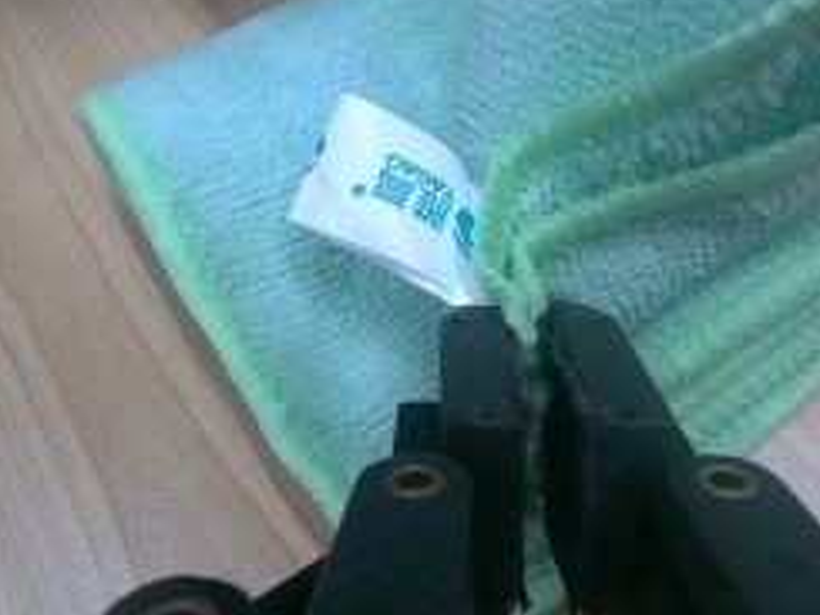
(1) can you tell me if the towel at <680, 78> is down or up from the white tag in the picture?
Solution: Up.
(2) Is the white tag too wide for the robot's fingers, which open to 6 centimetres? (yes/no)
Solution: No.
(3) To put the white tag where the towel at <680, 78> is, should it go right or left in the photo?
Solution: Right.
